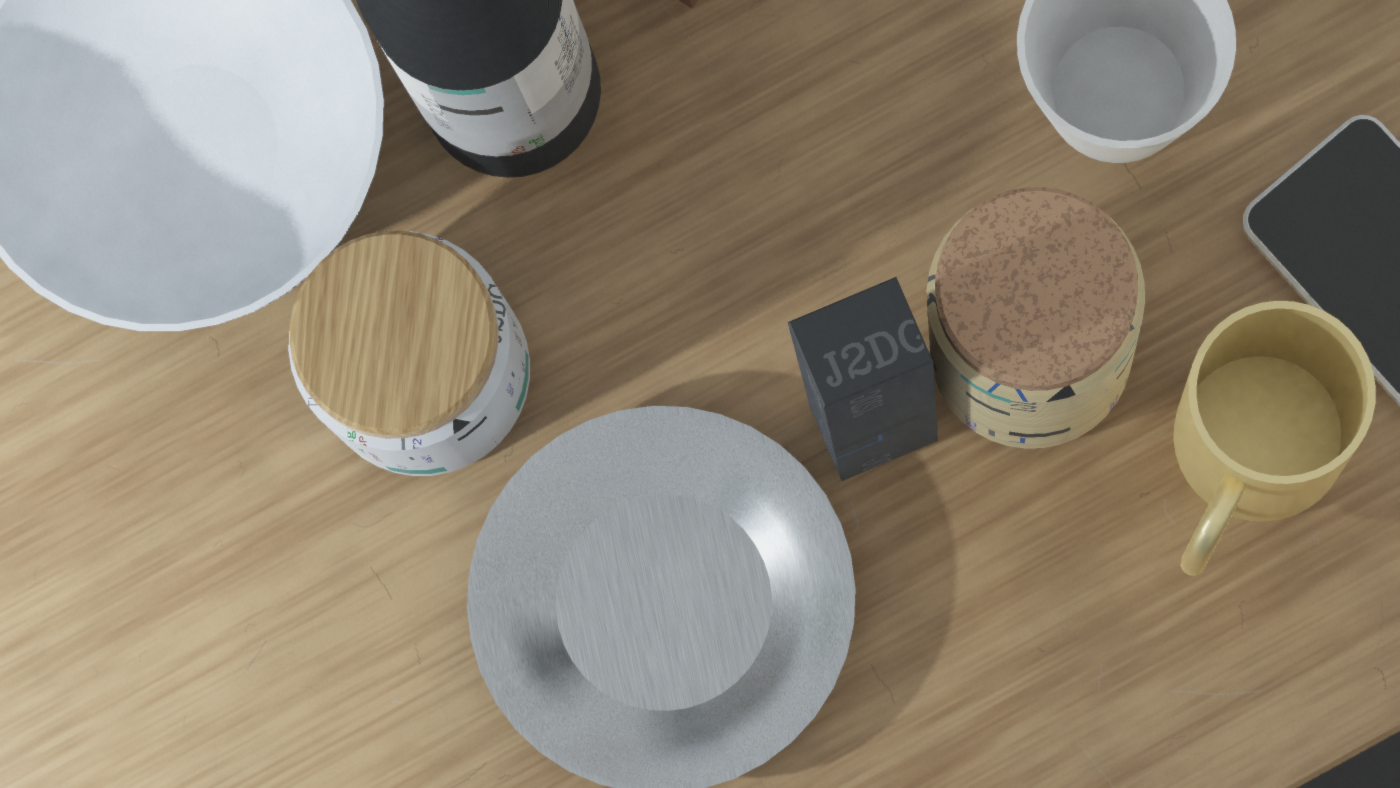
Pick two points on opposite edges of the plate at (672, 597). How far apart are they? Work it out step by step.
Actual size: about 15.8 cm
Endpoints: (468, 597), (854, 597)
Size in the image = 854 - 468 = 386 px
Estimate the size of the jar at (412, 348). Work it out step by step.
Actual size: about 8.8 cm
Endpoints: (332, 429), (487, 274)
Size in the image = sqrt((487 - 332)^2 + (429 - 274)^2) = 219 px
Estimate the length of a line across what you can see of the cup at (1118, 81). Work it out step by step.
Actual size: about 8.0 cm
Endpoints: (1025, 81), (1227, 81)
Size in the image = 1227 - 1025 = 202 px
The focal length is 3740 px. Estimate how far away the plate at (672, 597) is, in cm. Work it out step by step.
Distance = focal length * actual size / size in the image = 3740 * 15.8 / 386 = 153.1 cm
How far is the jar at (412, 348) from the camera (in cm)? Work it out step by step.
Distance = focal length * actual size / size in the image = 3740 * 8.8 / 219 = 150.3 cm
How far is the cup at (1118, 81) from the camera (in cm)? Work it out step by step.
Distance = focal length * actual size / size in the image = 3740 * 8.0 / 202 = 148.1 cm
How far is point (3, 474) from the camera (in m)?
1.575
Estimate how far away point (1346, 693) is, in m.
1.519
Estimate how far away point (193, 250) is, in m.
1.579
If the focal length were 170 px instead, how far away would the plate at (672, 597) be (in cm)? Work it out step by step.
Distance = focal length * actual size / size in the image = 170 * 15.8 / 386 = 7.0 cm
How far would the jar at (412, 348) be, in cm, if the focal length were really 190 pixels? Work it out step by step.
Distance = focal length * actual size / size in the image = 190 * 8.8 / 219 = 7.6 cm
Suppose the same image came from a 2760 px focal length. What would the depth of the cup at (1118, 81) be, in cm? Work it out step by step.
Distance = focal length * actual size / size in the image = 2760 * 8.0 / 202 = 109.3 cm
